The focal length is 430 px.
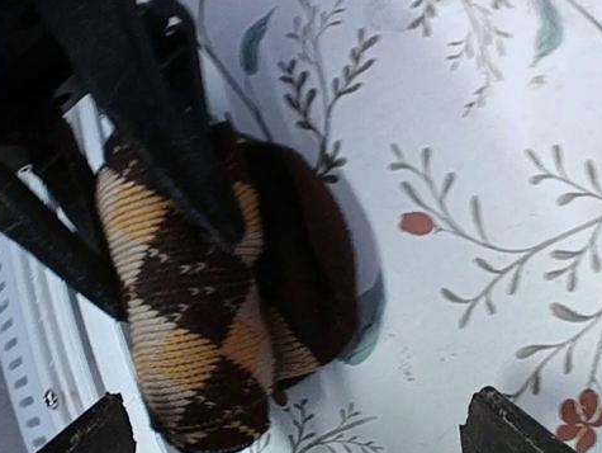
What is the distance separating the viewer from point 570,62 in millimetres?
107

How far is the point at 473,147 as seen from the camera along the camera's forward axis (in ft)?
0.388

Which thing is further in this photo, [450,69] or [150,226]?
[450,69]

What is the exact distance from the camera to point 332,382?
0.128 meters

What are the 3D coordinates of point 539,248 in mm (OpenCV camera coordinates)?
(66, 7, 108)

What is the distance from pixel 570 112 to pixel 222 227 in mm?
103

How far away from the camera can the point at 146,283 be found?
3.91 inches

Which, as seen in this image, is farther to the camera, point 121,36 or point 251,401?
point 251,401

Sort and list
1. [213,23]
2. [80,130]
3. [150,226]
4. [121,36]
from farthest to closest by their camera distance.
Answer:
[80,130]
[213,23]
[150,226]
[121,36]

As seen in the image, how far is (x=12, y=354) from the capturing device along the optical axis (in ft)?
0.642

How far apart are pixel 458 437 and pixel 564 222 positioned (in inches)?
2.68

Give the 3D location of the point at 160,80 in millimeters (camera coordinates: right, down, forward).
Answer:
(-31, -32, 89)

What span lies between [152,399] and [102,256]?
4.1 centimetres

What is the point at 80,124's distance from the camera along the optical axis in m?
0.190

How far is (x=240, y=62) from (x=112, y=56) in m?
0.081

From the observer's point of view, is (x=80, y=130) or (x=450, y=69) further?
(x=80, y=130)

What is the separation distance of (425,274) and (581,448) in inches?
2.84

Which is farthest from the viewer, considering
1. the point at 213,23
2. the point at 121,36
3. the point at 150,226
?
the point at 213,23

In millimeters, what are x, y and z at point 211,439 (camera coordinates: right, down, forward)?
(-22, 53, 97)

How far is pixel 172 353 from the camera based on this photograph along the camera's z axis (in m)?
0.097

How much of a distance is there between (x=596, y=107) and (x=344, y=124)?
8.0 cm

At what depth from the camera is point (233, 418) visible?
9.9cm

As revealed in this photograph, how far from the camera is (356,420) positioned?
123 millimetres
